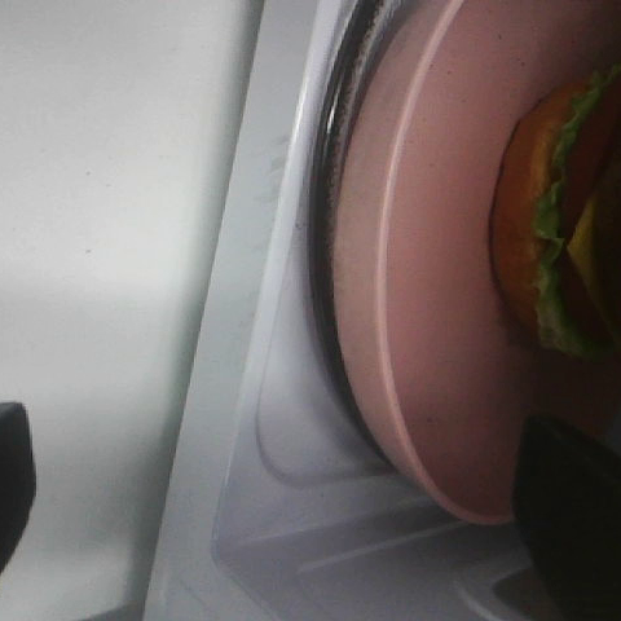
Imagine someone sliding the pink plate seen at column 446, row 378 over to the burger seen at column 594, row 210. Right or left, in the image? Right.
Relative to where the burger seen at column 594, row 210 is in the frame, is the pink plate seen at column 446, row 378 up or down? Down.
